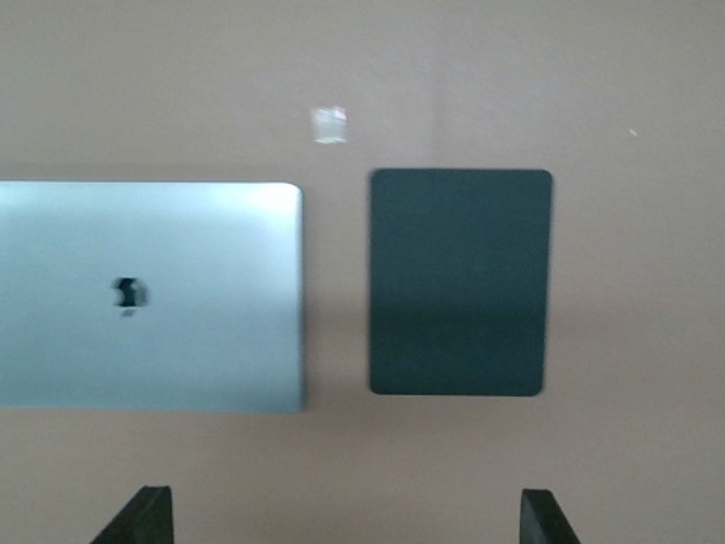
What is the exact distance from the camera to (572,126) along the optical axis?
501 millimetres

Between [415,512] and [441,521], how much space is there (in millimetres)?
27

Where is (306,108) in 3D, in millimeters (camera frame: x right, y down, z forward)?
(-49, -142, 516)

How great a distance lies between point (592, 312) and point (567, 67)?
0.21 metres

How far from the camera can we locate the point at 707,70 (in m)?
0.49

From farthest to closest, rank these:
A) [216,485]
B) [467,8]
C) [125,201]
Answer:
[216,485] > [125,201] > [467,8]

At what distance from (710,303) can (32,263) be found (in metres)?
0.61

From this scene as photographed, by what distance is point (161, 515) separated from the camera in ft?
0.48

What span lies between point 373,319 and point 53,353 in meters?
0.30

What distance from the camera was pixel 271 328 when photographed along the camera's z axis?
1.751 feet

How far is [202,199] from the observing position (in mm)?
522

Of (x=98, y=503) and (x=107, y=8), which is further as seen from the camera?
(x=98, y=503)

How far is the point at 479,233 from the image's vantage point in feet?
1.71

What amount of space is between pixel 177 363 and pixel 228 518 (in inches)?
6.51

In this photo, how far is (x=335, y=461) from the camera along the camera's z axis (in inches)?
22.07

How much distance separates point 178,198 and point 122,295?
0.10m

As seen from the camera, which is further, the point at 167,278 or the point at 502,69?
the point at 167,278

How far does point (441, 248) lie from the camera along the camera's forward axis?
524mm

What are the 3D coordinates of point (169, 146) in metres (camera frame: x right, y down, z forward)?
(-0.171, -0.111, 0.529)

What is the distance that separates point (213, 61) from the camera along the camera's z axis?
0.52m

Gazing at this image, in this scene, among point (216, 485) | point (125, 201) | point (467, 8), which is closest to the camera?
point (467, 8)

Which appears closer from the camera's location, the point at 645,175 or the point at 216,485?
the point at 645,175

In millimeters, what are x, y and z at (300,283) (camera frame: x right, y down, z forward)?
(-55, 10, 528)
